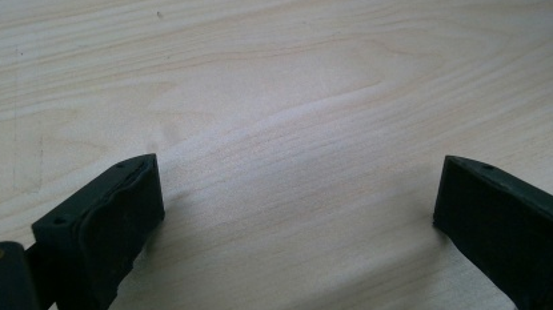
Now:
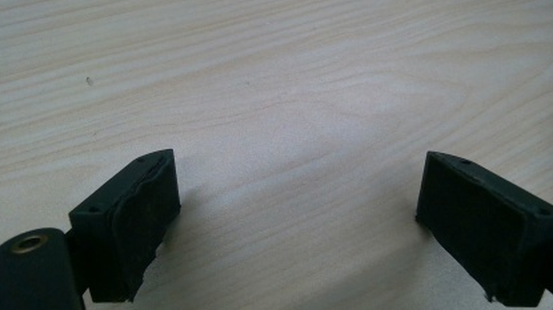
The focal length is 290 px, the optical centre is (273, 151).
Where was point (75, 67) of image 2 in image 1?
[146, 3]
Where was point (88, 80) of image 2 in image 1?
[158, 14]
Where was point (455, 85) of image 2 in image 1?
[498, 34]
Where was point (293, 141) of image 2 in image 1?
[347, 72]
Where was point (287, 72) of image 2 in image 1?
[339, 16]
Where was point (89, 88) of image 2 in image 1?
[160, 21]
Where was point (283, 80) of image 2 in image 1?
[336, 22]
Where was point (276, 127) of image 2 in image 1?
[331, 59]
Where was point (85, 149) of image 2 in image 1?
[160, 69]
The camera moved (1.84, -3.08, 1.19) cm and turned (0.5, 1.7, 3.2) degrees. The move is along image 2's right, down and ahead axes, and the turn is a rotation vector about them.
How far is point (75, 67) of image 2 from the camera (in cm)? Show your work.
Same point in image 1: (146, 3)
Lens distortion: small
Corrected for the turn = (146, 3) rotated by (-0.5, -1.7, -3.2) degrees = (128, 12)
Shift in y = 12 - 67 = -55 px
Pixels from centre = 12 - 151 = -139 px
Depth = (focal length * move down - pixels from centre * move ahead) / shift = (290 * (-3.08) - (-139) * 1.19) / (-55) = (-893.2 - (-165.41)) / (-55) = -727.79 / (-55) = 13.2 cm
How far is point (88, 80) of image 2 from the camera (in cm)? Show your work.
Same point in image 1: (158, 14)
Lens distortion: small
Corrected for the turn = (158, 14) rotated by (-0.5, -1.7, -3.2) degrees = (141, 22)
Shift in y = 22 - 80 = -58 px
Pixels from centre = 22 - 151 = -129 px
Depth = (focal length * move down - pixels from centre * move ahead) / shift = (290 * (-3.08) - (-129) * 1.19) / (-58) = (-893.2 - (-153.51)) / (-58) = -739.69 / (-58) = 12.8 cm
